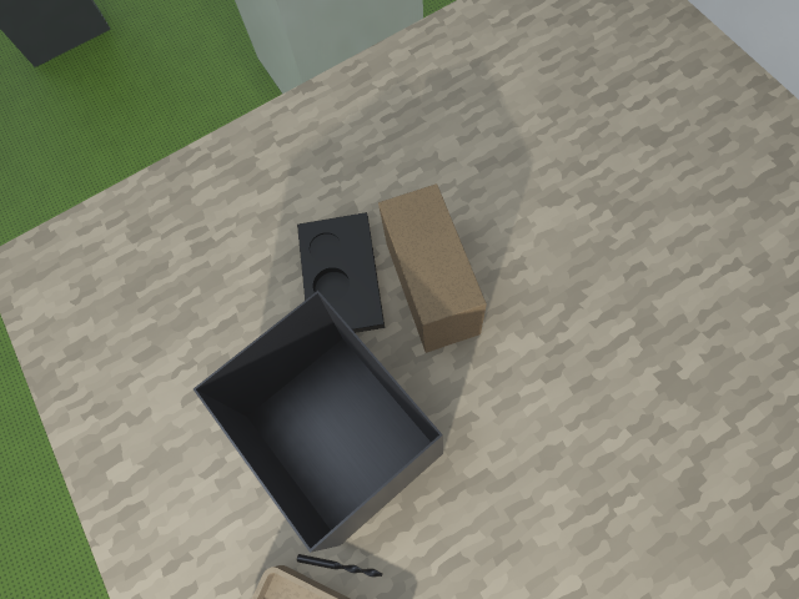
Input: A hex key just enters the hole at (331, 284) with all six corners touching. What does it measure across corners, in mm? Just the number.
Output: 42
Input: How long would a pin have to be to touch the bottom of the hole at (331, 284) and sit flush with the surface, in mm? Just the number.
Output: 13
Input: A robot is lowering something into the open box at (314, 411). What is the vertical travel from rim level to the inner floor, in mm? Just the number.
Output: 142
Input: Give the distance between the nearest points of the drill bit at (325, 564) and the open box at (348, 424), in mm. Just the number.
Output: 14
